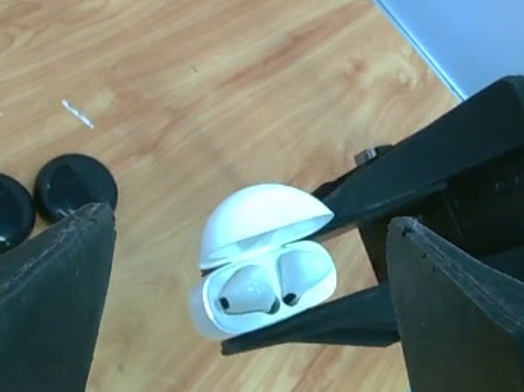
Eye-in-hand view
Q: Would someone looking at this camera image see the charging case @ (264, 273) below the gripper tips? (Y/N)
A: Y.
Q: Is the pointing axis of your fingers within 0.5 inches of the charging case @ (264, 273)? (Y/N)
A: N.
